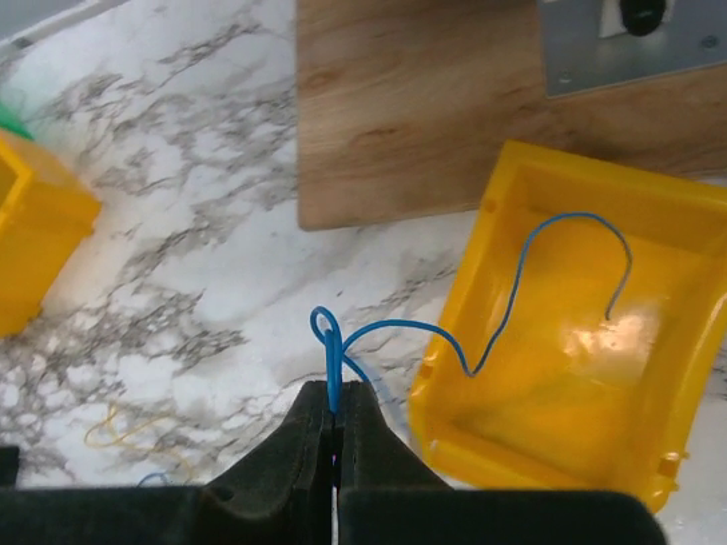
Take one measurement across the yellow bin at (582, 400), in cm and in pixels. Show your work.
Real size ≈ 11.6 cm
Edge pixels: (456, 281), (707, 372)
Apparent size = √((707 − 456)² + (372 − 281)²) = 267 px
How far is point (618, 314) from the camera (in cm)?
30.3
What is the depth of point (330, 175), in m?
0.367
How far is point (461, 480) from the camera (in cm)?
29.6
